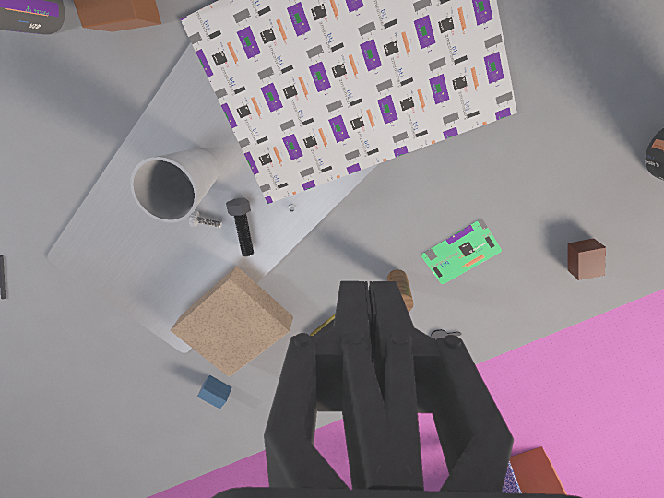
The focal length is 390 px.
* **the spot at pixel (611, 486) camera depth (millimeters):** 1706
* **proximity winner the bolt at (242, 223) vs the key at (443, 334):** bolt
* **the card at (461, 252) depth (millimeters):** 488
* **depth reading for the box at (232, 323) (millimeters):** 510
